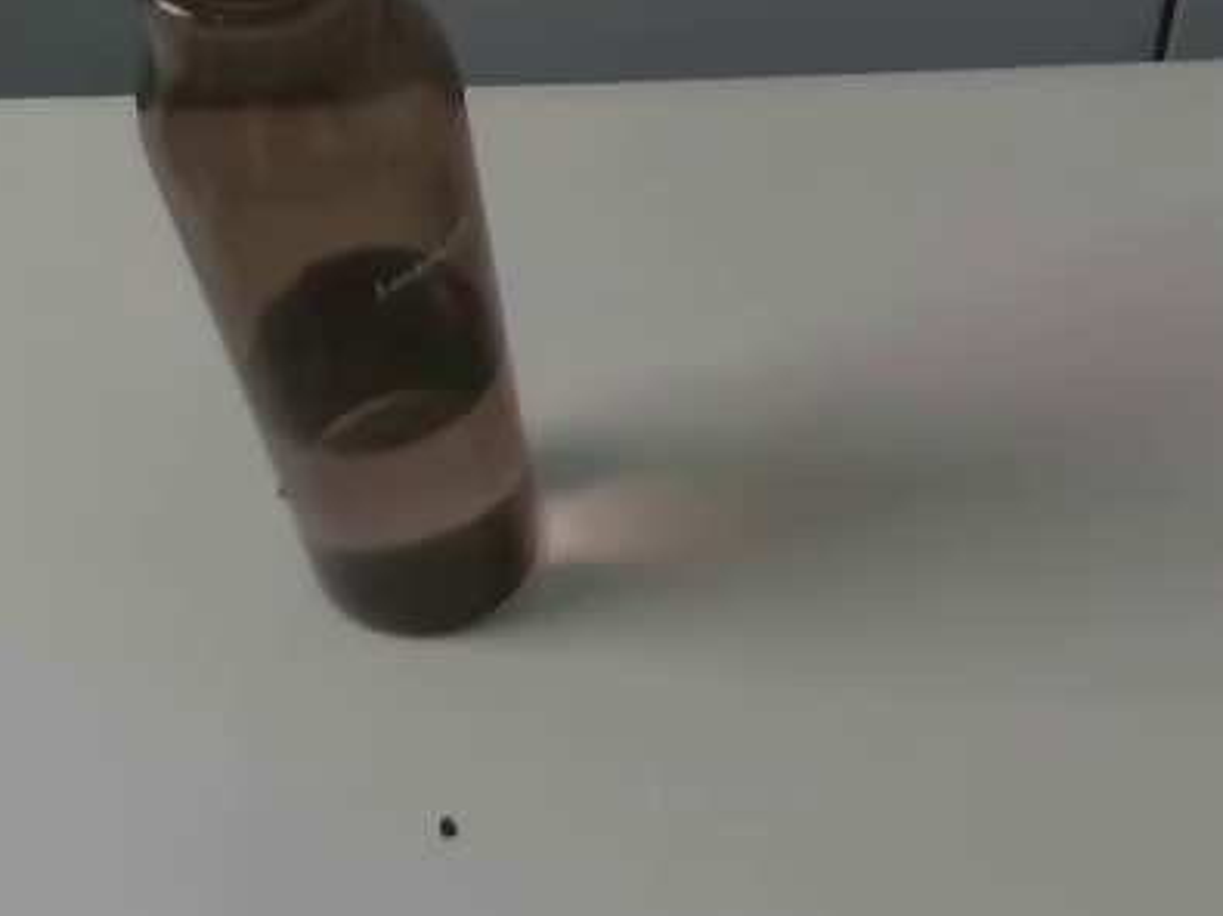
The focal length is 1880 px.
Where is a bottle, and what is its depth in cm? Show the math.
Position in the image: (298, 94)
Edge pixels: (195, 266), (471, 157)
Apparent size = √((471 − 195)² + (266 − 157)²) = 297 px
Physical size ≈ 6.1 cm
Depth = focal length × physical size ÷ apparent size = 1880 × 6.1 ÷ 297 = 38.6 cm
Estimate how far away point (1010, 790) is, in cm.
45.7
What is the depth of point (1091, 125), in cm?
59.1
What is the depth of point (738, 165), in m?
0.592
